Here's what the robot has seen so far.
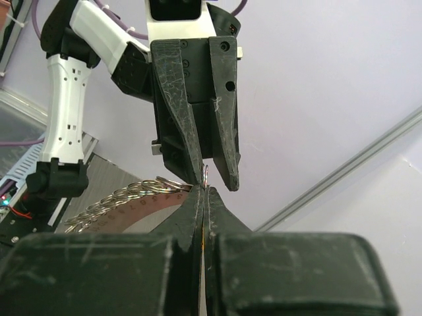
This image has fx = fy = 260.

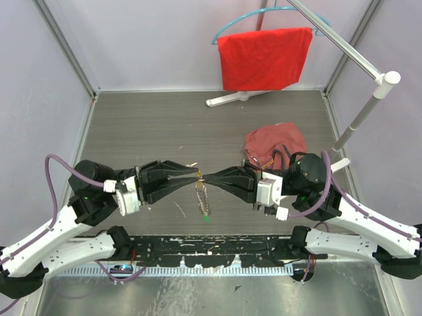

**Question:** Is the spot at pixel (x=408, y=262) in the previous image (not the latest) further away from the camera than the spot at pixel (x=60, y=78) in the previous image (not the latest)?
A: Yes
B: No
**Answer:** A

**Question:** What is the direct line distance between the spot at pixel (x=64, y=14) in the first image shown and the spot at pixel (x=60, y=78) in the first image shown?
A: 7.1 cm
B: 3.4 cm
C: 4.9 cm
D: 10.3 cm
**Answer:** D

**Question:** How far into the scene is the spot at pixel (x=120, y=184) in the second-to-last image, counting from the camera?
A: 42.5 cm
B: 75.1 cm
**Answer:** B

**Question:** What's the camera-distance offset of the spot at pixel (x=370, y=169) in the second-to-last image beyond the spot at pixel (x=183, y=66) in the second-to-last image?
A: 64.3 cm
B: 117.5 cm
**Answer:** A

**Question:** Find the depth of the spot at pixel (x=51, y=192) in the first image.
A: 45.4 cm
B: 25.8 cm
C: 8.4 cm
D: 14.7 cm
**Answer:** A

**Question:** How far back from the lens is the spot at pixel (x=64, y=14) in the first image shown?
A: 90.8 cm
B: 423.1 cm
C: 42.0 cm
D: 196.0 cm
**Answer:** C

